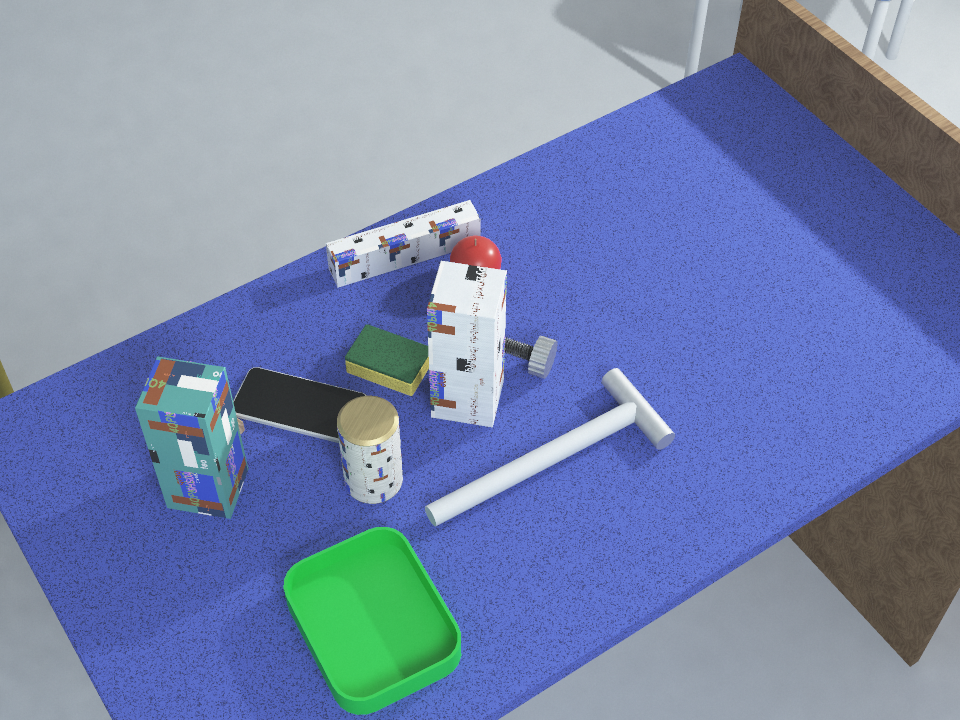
Prompt: Between the bolt at (534, 354) and the box at (193, 436), what's the distance?
Response: About 0.42 metres apart.

Prompt: Calculate the distance from the point at (285, 381) to the can at (370, 449).
Response: Around 0.23 metres, point to point.

Prompt: If you measured straight from the point at (641, 4) to the point at (427, 479) with a ruler, what would you get?
Response: About 2.25 metres, straight-line.

